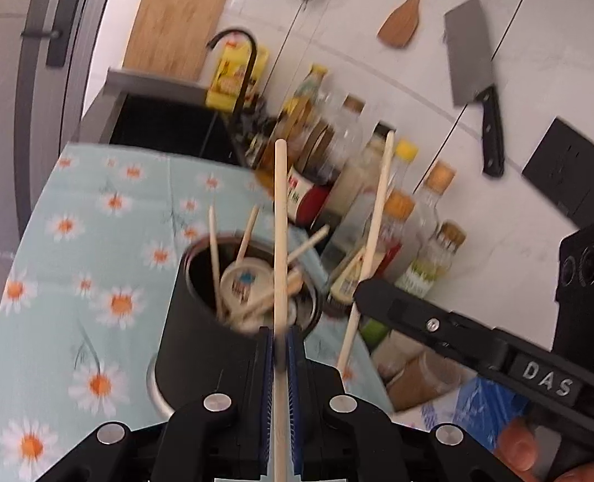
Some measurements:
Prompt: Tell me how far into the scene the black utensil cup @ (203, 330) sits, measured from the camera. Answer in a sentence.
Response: Measured from the camera, the black utensil cup @ (203, 330) is 8.0 inches away.

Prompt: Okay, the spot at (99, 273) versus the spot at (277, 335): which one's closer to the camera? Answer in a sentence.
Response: Comparing the spot at (99, 273) and the spot at (277, 335), the smaller distance from the camera belongs to the spot at (277, 335).

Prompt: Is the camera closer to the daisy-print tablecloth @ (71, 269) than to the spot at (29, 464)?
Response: no

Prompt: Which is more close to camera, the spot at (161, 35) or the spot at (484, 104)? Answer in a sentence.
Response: Between the spot at (484, 104) and the spot at (161, 35), the nearer to the camera turns out to be the spot at (484, 104).

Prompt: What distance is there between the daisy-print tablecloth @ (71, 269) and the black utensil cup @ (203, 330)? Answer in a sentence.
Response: A straight line from the daisy-print tablecloth @ (71, 269) to the black utensil cup @ (203, 330) would be 10.4 inches long.

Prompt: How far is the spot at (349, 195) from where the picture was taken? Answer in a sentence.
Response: By my estimate, the spot at (349, 195) is 21.4 inches from the camera.

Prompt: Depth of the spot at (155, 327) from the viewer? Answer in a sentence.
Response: Along the camera's viewing axis, the spot at (155, 327) is 13.8 inches out.

